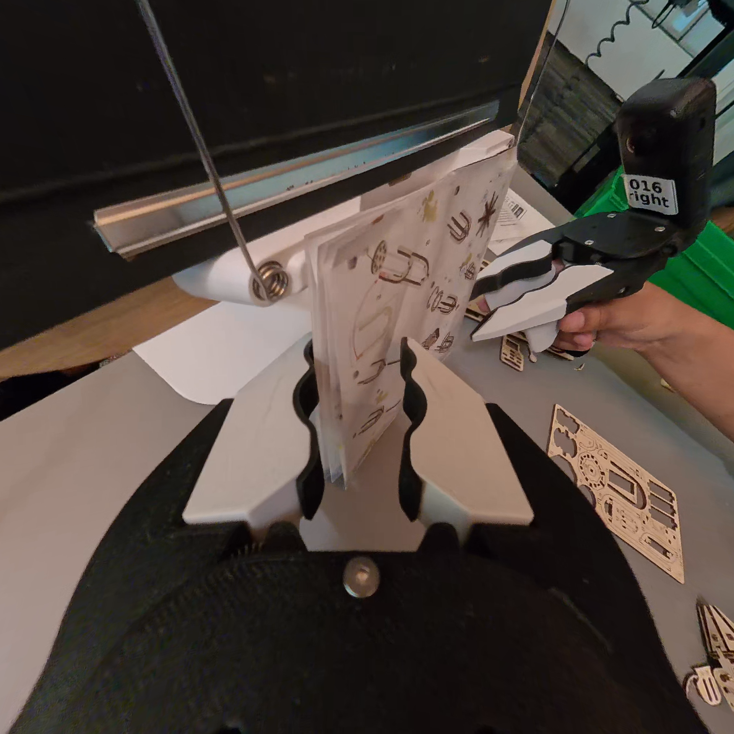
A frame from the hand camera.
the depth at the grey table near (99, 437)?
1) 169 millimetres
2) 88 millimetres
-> 1
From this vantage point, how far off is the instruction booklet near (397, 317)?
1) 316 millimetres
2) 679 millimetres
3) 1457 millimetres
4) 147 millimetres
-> 4
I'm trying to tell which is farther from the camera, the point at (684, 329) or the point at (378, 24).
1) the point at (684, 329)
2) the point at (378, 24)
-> 1
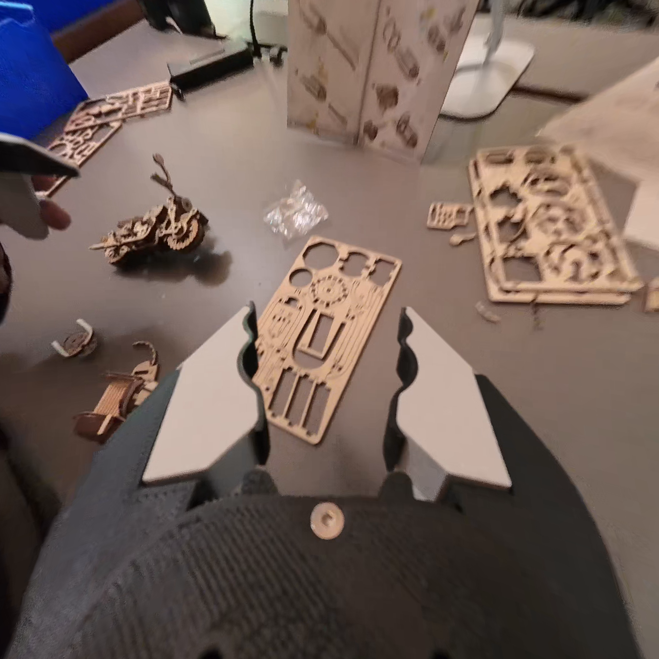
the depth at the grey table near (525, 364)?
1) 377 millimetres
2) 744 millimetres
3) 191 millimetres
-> 3
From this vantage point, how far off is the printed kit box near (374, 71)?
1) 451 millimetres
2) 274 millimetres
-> 2
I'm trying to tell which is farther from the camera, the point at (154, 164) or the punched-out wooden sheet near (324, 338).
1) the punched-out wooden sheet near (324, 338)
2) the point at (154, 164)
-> 2
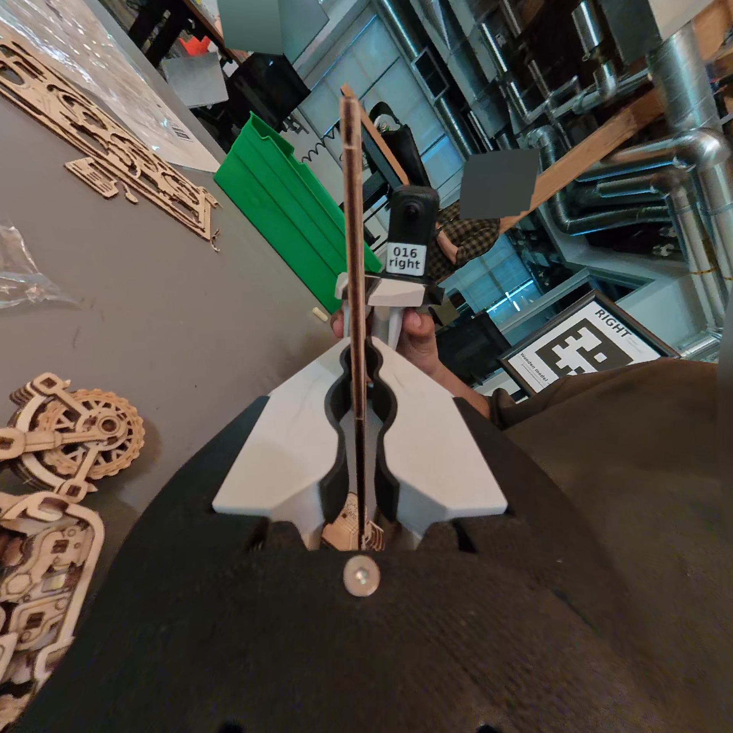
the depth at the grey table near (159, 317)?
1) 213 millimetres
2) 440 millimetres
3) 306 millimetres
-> 1
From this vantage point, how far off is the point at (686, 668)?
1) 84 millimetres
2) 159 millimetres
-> 2
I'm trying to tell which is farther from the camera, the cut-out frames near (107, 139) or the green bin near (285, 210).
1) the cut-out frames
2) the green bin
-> 2
